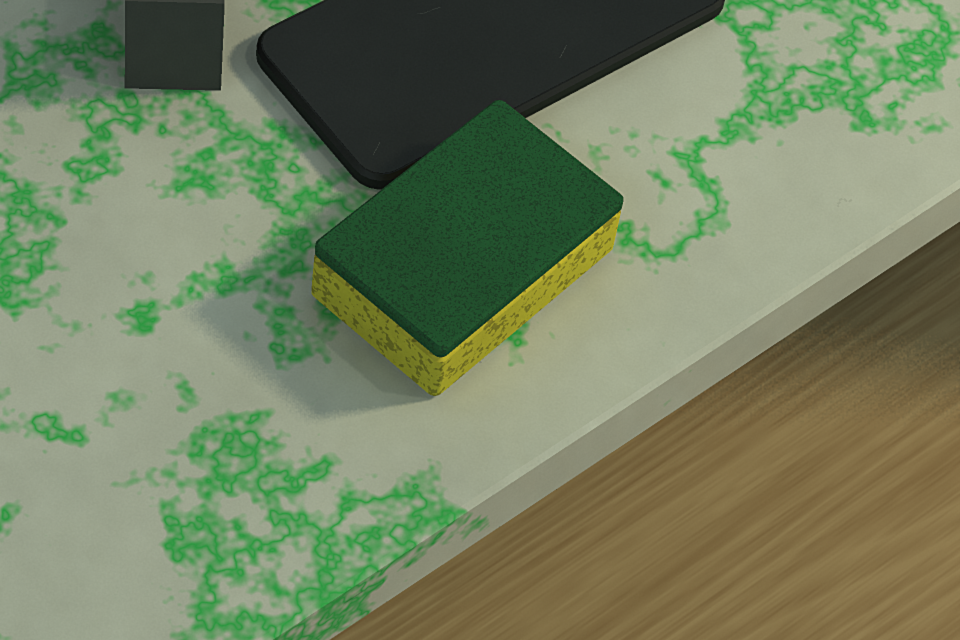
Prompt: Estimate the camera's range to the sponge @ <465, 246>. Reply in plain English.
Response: Around 1016 mm.

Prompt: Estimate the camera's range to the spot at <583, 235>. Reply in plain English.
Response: 1024 mm or so.

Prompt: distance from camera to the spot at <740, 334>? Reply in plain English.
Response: Its depth is about 1047 mm.

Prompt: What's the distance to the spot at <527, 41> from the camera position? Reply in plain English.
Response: I'd estimate 1095 mm.

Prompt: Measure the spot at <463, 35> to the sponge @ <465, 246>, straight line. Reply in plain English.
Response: About 108 mm apart.

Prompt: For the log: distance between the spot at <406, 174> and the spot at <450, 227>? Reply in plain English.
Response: Straight line: 25 mm.

